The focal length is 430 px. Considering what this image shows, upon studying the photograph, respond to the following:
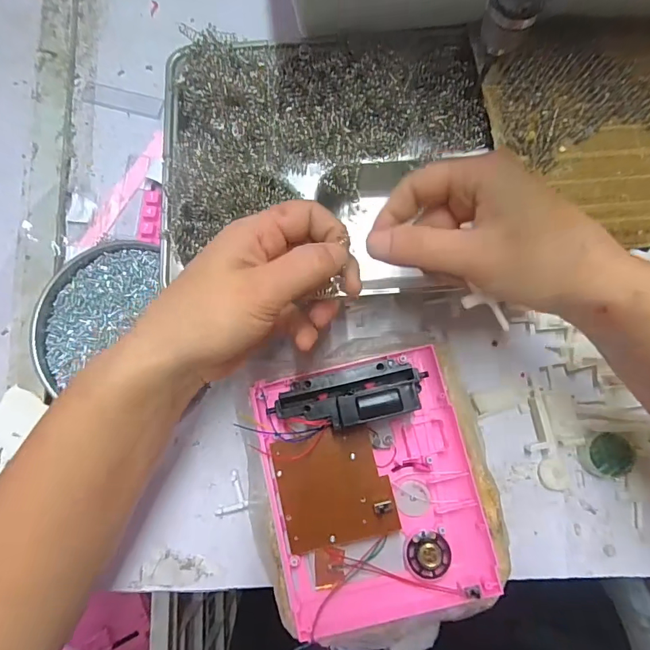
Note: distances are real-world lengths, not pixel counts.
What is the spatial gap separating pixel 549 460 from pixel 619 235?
0.17 meters

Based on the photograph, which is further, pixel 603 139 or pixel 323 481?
pixel 603 139

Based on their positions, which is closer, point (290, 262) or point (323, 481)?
point (290, 262)

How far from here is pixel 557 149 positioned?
1.053 ft

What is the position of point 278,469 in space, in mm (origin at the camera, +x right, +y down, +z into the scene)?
(-32, 98, 293)

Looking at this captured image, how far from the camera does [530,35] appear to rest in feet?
1.11

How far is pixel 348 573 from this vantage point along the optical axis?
0.29 metres

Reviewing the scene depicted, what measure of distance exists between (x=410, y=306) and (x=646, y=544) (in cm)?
24.0

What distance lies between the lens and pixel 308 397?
291mm

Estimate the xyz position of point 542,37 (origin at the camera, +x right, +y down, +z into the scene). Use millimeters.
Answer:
(172, -227, 342)

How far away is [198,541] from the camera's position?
1.066 feet

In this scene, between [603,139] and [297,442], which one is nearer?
[297,442]

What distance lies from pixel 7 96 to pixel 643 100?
1.754ft

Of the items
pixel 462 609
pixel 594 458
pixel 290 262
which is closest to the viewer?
pixel 290 262

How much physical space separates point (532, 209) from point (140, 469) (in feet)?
0.80

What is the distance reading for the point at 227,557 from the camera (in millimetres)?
321

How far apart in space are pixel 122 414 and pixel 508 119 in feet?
1.07

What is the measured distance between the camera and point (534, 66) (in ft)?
1.09

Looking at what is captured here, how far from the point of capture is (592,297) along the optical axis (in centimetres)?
19.9

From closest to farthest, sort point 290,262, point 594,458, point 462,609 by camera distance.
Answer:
1. point 290,262
2. point 462,609
3. point 594,458

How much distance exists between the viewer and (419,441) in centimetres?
30.1

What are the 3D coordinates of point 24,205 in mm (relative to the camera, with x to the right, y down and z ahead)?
(-256, -102, 369)

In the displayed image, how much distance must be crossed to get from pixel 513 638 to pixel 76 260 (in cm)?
45.5
